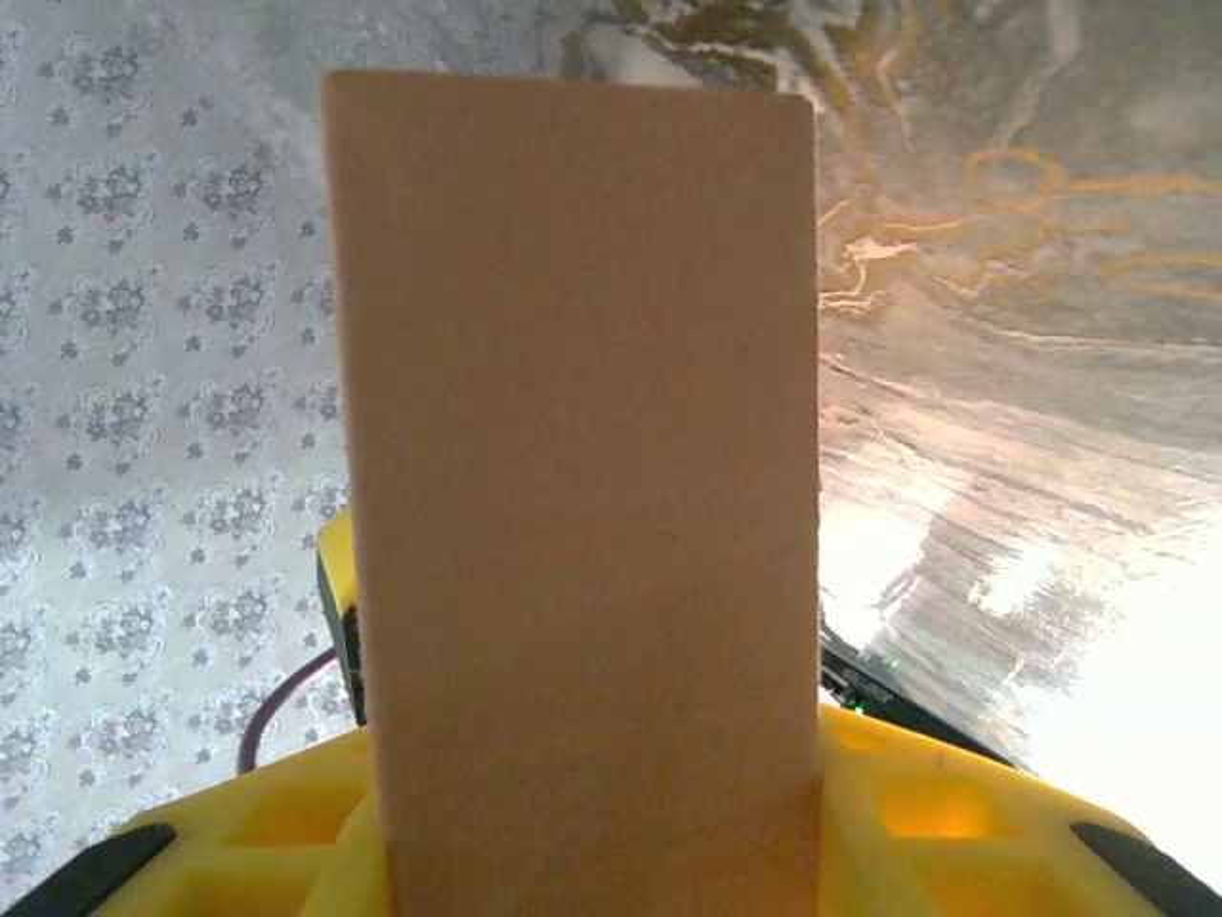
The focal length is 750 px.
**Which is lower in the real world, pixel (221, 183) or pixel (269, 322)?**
pixel (221, 183)

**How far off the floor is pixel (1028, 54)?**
0.000 metres

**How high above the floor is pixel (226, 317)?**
0.106 metres

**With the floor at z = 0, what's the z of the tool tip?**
0.066 metres

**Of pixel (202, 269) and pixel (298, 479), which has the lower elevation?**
pixel (202, 269)

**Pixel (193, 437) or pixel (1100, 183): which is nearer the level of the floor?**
pixel (1100, 183)

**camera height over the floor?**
0.050 metres

